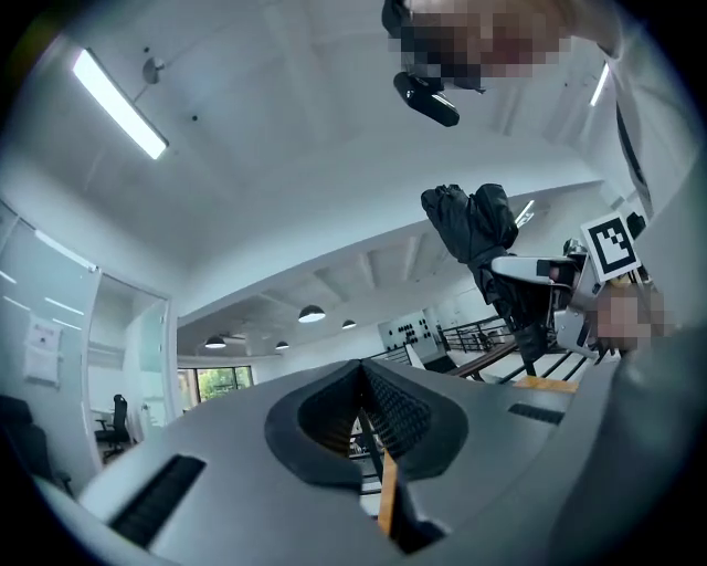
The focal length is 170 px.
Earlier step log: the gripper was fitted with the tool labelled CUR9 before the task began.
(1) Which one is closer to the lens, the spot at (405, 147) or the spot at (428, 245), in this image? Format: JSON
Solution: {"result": "spot at (405, 147)"}
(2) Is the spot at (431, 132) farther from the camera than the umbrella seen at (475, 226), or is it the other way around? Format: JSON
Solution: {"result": "spot at (431, 132)"}
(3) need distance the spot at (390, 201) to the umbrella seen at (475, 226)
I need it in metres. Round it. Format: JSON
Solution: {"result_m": 1.4}
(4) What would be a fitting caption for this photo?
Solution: A fisheye view past a gripper's dark jaws shows a person holding a folded black item in a bright white room.
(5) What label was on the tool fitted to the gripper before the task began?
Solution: The tool was labelled CUR9.
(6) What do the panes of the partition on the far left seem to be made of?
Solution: Glass
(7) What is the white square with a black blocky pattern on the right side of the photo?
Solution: It is a fiducial marker, a printed tag that cameras can track.
